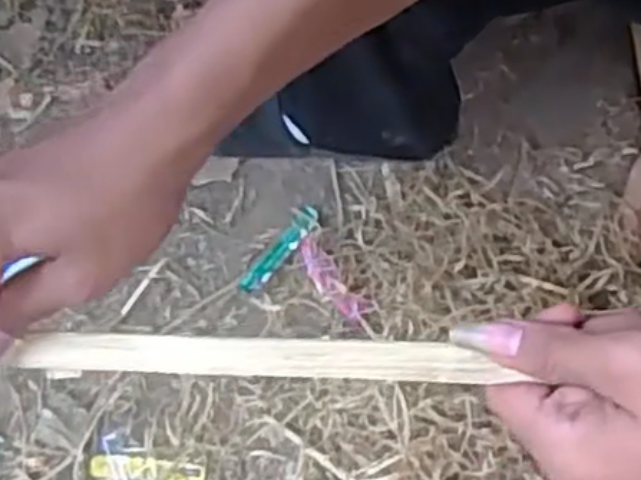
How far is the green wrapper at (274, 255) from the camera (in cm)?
81.7
